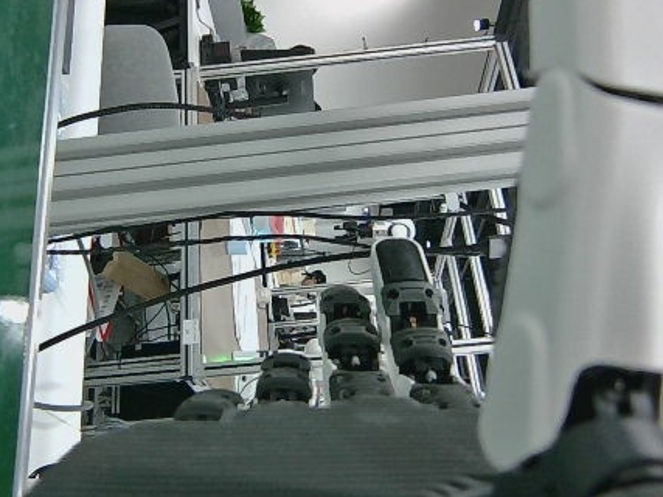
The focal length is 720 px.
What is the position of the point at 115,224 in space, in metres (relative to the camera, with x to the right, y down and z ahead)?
(-0.147, -0.016, 0.483)

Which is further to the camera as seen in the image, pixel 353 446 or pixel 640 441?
pixel 353 446

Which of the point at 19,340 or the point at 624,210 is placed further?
the point at 19,340

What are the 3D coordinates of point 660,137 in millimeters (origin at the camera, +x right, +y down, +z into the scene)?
(31, -11, 70)

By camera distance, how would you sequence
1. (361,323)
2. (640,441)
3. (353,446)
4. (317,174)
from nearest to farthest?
(640,441) → (353,446) → (361,323) → (317,174)

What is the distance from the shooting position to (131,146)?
1.612 feet

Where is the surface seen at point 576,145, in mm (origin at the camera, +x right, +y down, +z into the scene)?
(24, -10, 71)

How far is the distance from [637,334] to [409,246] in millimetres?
184

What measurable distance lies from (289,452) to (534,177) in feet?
0.140

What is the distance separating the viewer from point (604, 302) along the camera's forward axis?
6.8 cm

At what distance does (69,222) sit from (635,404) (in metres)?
0.463

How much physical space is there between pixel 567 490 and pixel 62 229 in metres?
0.465

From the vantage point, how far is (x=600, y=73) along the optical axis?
0.071m

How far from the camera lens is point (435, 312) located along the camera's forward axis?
229mm

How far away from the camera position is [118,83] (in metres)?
1.503

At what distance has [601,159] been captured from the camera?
7.0cm

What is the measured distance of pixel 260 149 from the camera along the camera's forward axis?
48.5 centimetres

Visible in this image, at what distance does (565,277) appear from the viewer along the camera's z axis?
0.070 m

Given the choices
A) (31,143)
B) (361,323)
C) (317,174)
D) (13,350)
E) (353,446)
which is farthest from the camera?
(317,174)

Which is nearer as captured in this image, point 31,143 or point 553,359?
point 553,359

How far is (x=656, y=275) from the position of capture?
0.069 meters

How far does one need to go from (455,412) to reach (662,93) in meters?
0.049

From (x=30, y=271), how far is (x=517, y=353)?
0.933 feet
